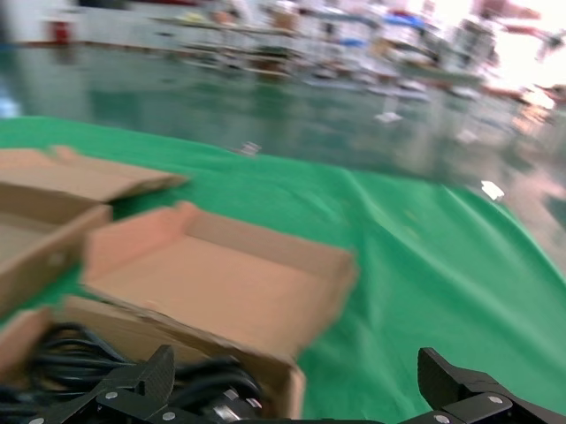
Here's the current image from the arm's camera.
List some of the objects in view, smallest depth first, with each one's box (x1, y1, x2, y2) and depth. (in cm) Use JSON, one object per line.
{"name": "black coiled cable", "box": [0, 322, 263, 419], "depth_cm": 28.6}
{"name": "open cardboard box", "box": [0, 202, 356, 419], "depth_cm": 38.8}
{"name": "open cardboard box", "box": [0, 147, 184, 314], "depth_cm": 47.8}

